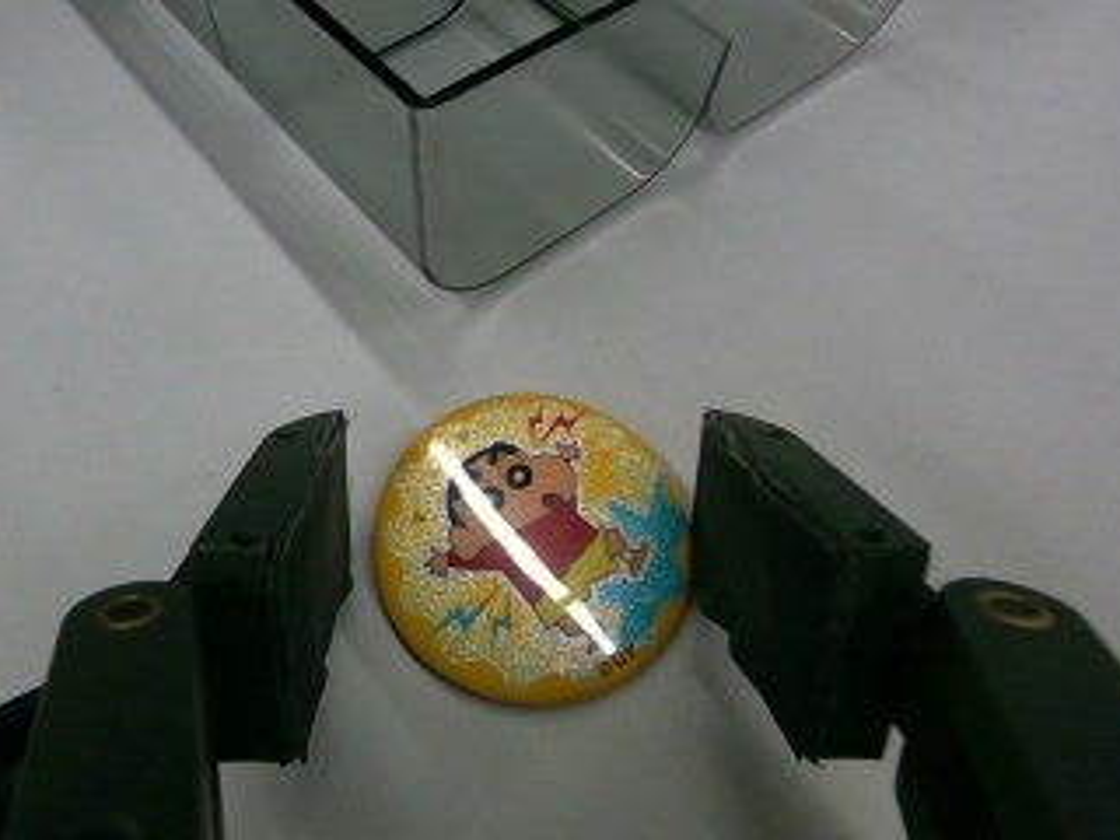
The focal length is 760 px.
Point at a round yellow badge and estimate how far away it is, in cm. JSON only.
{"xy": [533, 533], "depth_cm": 10.2}
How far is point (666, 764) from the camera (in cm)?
9.5
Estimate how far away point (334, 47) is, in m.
0.093
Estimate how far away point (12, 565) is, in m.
0.108
